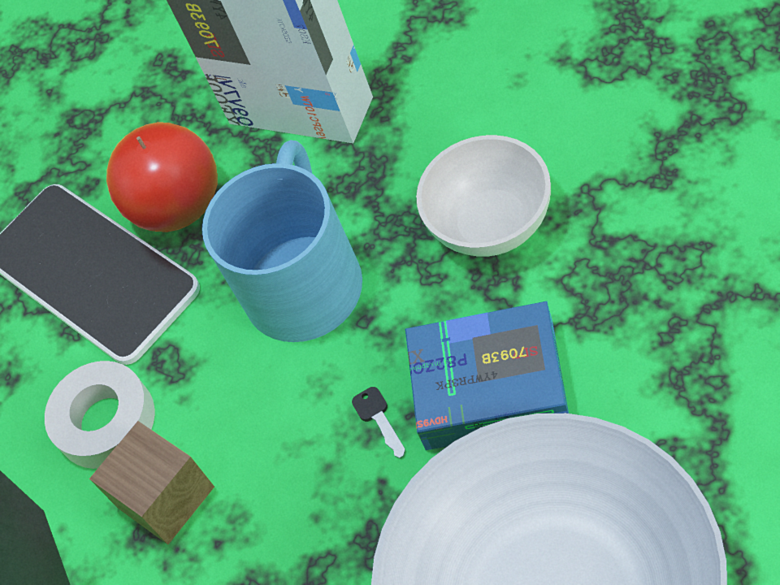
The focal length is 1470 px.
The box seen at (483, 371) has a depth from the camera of 847 mm.
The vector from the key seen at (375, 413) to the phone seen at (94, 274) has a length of 224 mm.
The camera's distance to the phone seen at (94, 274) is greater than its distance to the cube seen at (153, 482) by 130 mm.
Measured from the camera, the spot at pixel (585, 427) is 802 mm away.
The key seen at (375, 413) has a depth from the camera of 874 mm.
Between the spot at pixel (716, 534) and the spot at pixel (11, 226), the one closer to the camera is the spot at pixel (716, 534).
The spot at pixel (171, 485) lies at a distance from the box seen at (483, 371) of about 189 mm.
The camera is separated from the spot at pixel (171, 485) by 838 mm.
